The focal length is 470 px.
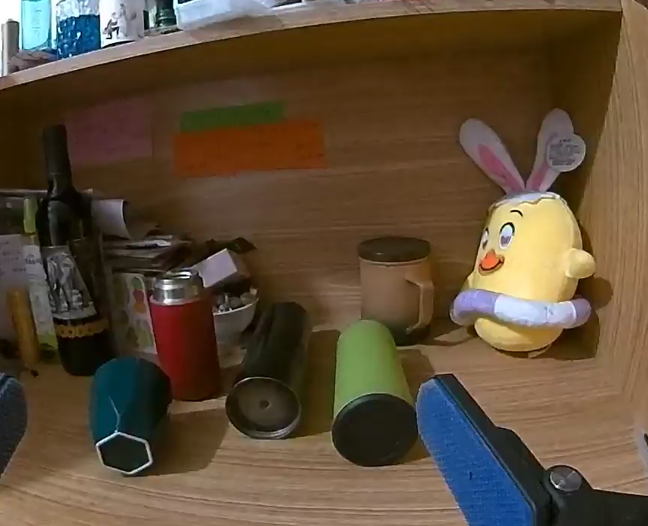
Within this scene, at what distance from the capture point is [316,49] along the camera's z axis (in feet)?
1.49

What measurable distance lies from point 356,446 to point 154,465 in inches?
6.45

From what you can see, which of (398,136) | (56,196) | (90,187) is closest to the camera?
(56,196)

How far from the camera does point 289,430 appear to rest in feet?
1.24

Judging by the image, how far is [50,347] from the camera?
511mm

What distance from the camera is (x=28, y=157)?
612 mm

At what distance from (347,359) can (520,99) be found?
0.41 metres

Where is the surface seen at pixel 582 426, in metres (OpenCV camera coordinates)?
(0.240, 0.144, 0.352)

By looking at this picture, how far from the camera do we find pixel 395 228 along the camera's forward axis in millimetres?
613

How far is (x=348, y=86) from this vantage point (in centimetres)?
57.0

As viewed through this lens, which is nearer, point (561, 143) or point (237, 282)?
point (561, 143)

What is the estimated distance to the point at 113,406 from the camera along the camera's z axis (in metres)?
0.32

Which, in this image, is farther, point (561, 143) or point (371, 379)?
point (561, 143)

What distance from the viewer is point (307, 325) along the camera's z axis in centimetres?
52.8

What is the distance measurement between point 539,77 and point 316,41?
1.064 feet

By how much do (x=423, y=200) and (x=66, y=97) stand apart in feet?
1.63

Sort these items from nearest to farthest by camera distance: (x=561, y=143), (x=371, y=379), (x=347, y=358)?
(x=371, y=379) < (x=347, y=358) < (x=561, y=143)

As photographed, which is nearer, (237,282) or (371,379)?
(371,379)

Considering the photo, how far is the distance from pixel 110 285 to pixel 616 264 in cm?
58.1

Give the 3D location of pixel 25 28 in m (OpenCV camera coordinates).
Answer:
(-0.374, -0.312, 0.455)

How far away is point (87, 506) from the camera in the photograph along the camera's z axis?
0.28 metres

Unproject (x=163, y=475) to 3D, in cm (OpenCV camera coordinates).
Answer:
(-12.0, 17.1, 32.4)

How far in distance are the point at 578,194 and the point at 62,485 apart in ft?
2.01
